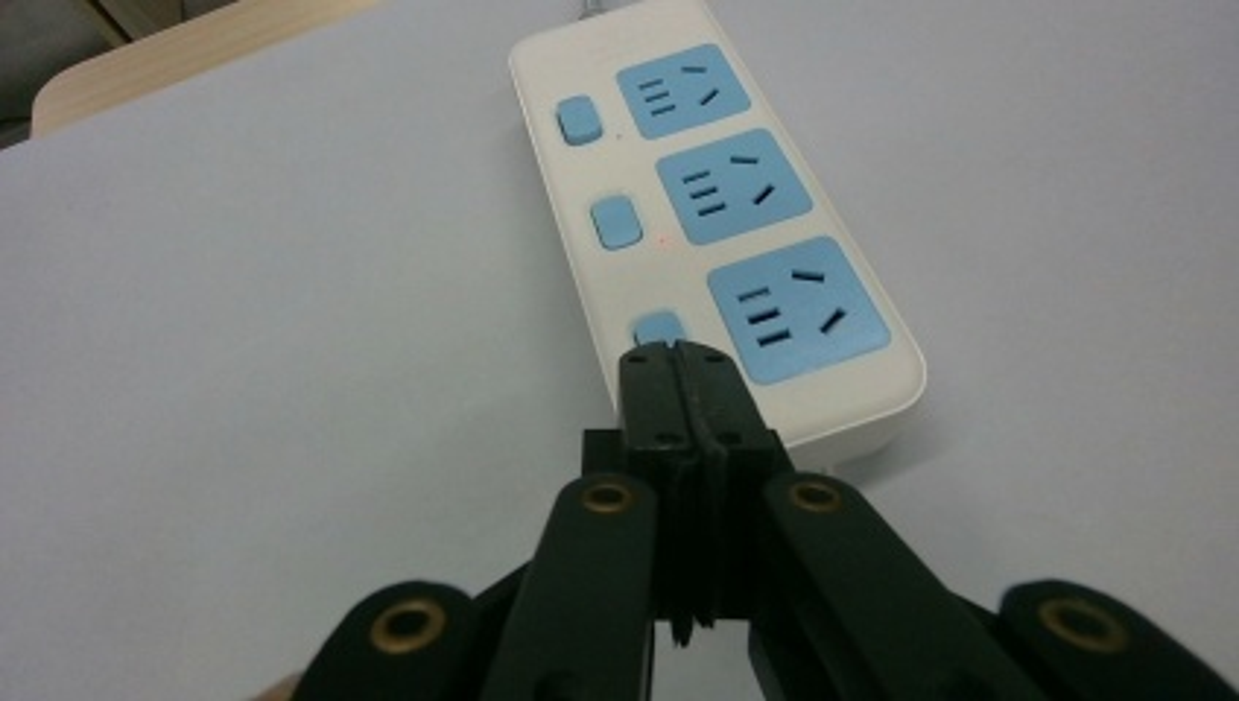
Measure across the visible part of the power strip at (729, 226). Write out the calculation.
Physical span: about 7.2 cm
Edges: (589, 312), (813, 176)
Span in the image = sqrt((813 - 589)^2 + (312 - 176)^2) = 262 px
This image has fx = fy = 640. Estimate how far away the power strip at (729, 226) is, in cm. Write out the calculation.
Distance = focal length * physical span / span in the image = 640 * 7.2 / 262 = 17.6 cm
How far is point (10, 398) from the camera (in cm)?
21.0
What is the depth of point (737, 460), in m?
0.08
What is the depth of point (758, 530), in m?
0.07
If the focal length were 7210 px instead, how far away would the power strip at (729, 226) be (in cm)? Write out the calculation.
Distance = focal length * physical span / span in the image = 7210 * 7.2 / 262 = 198.1 cm
